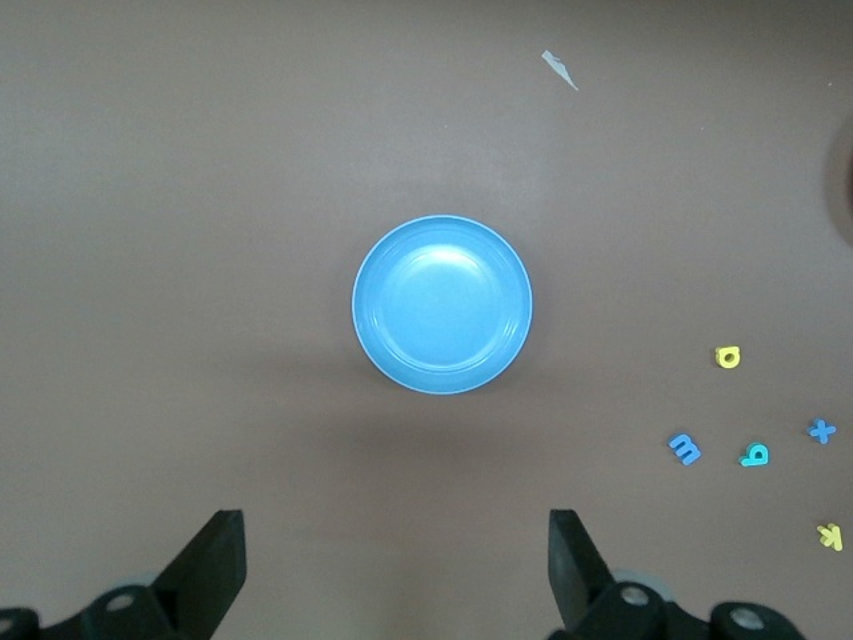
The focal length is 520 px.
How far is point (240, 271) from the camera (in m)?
0.583
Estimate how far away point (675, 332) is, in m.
0.594
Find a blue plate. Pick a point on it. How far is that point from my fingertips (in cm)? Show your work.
Where the fingertips would meet: pixel (398, 521), depth ≈ 16.4 cm
Blue plate: pixel (443, 296), depth ≈ 57.9 cm
Forward = object depth − fingertip depth = 57.9 − 16.4 = 41.5 cm
Right of the fingertips ≈ 2.4 cm
Down from the fingertips ≈ -9.5 cm
Straight-line distance = √(forward² + right² + down²) = √(41.5² + 2.4² + (-9.5)²) = 42.6 cm
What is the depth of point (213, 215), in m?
0.574
